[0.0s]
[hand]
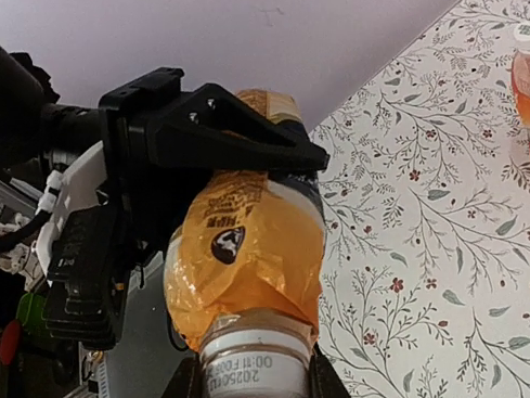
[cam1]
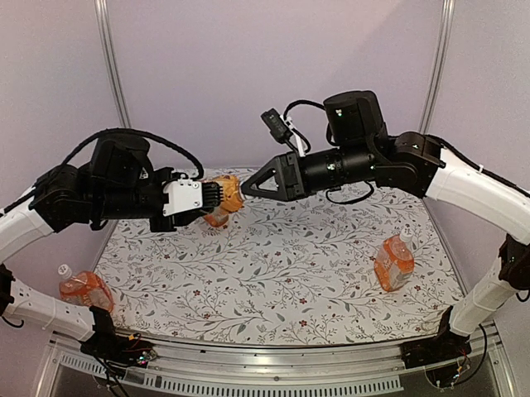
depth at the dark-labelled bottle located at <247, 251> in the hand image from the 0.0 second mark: 11 centimetres.
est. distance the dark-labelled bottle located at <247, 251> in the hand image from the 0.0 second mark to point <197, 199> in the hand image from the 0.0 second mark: 4 centimetres.
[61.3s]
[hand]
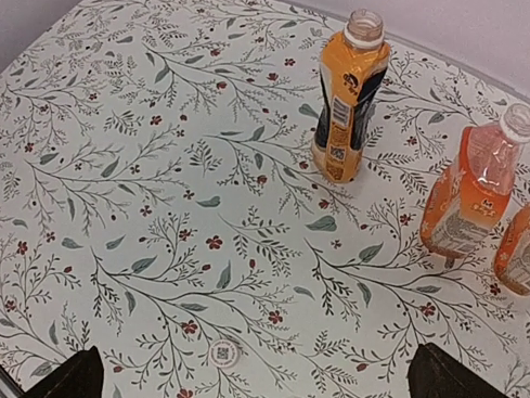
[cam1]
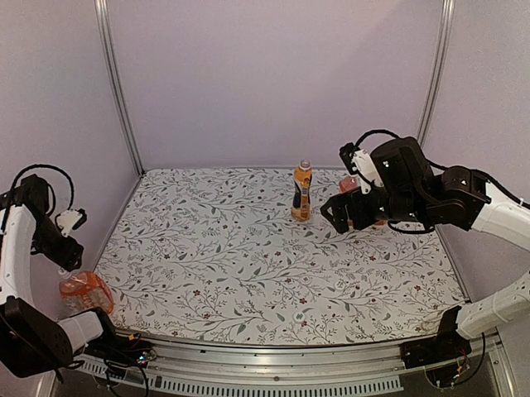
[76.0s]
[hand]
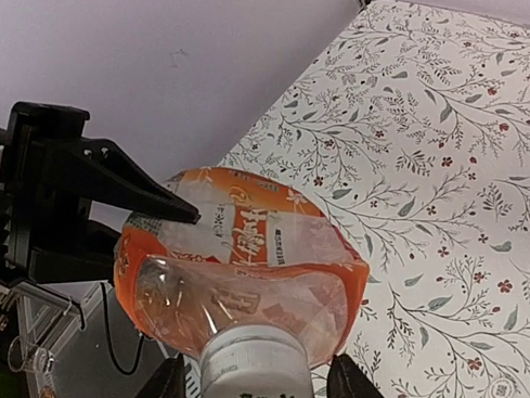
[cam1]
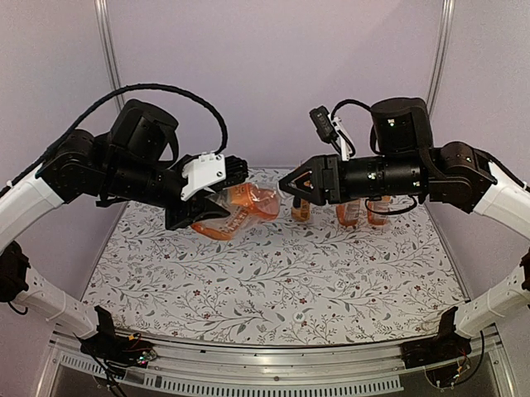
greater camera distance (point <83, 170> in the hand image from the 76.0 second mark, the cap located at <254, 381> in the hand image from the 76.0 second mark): Point <83, 170> in the hand image from the 76.0 second mark.
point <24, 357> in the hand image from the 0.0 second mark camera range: 272 centimetres.
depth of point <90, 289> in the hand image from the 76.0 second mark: 76 centimetres.
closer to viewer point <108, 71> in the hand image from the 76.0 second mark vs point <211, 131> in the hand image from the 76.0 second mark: Point <108, 71> in the hand image from the 76.0 second mark.
